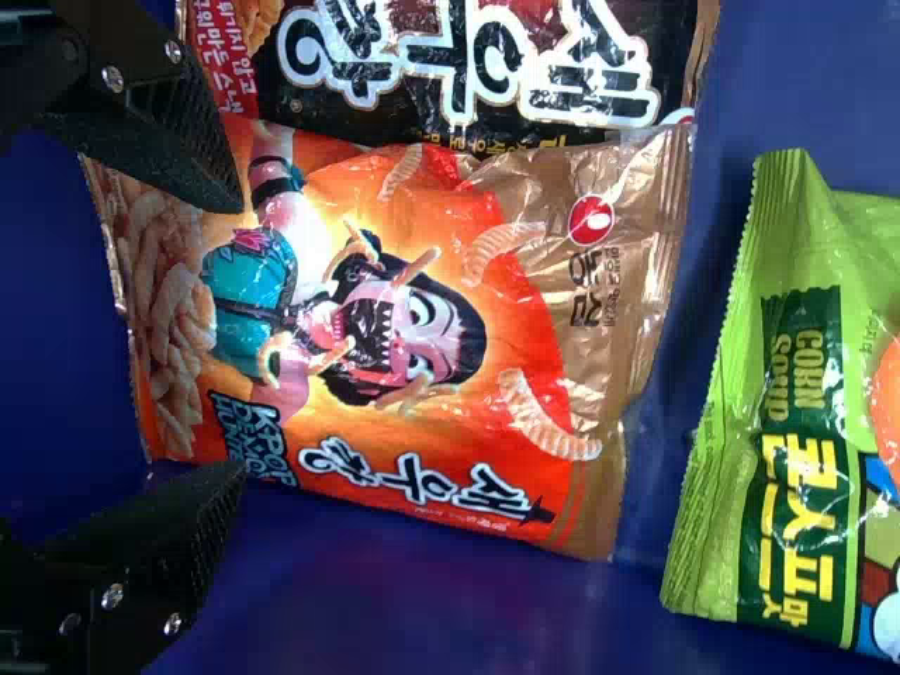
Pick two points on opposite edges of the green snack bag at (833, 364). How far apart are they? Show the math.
Real size ≈ 14.8 cm
Edges: (778, 628), (869, 195)
Size in the image = √((869 - 778)² + (628 - 195)²) = 442 px
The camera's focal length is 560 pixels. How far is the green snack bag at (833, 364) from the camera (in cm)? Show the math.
Depth = focal length × real size / size in the image = 560 × 14.8 / 442 = 18.8 cm
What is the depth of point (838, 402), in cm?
16.5
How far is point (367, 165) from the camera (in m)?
0.186
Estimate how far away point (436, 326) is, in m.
0.188
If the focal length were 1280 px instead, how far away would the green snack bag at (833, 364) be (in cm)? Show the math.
Depth = focal length × real size / size in the image = 1280 × 14.8 / 442 = 42.9 cm
